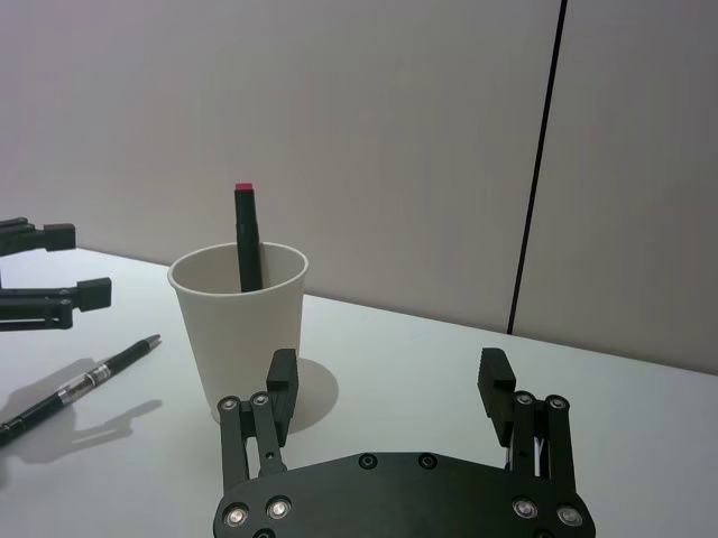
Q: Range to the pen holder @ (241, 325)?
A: 26.0cm, roughly.
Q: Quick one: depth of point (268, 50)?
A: It's 41.3cm away.
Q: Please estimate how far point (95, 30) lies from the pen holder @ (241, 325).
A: I'd say 42.1cm.
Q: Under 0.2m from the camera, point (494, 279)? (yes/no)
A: no
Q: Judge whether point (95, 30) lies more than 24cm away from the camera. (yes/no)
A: yes
